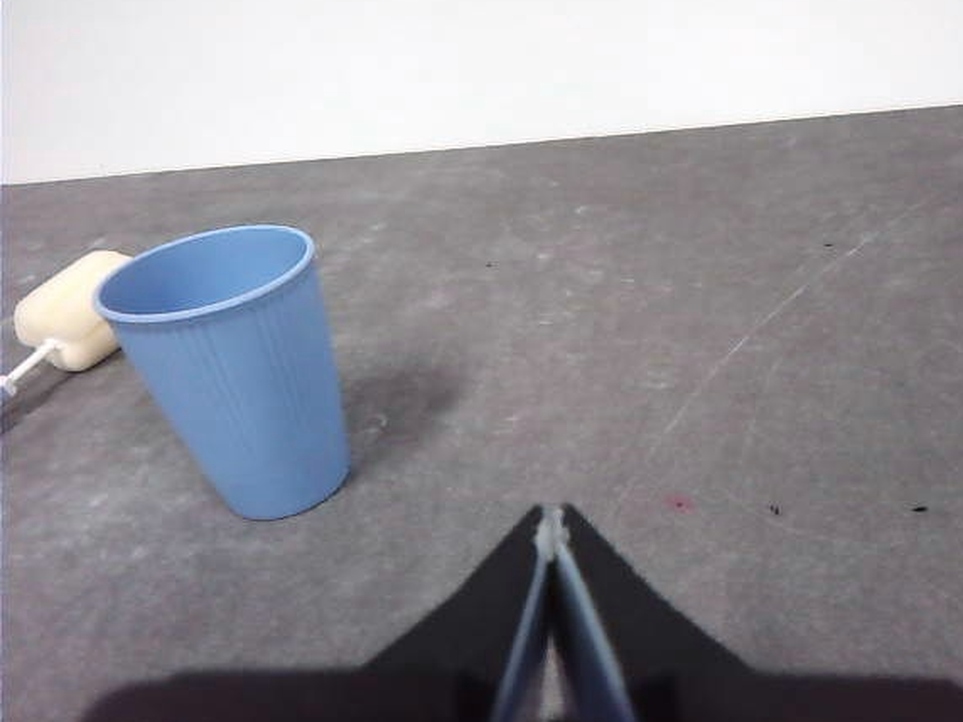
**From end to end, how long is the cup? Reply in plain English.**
I'd put the cup at 11.8 centimeters.

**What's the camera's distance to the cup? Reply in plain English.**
25.1 centimeters.

